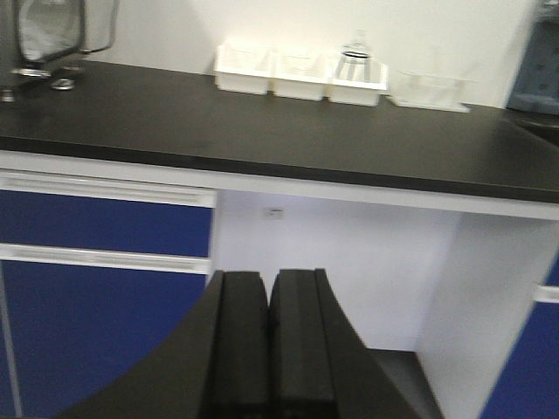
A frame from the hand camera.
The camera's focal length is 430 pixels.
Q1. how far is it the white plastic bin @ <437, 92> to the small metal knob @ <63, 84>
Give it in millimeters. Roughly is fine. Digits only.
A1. 1013

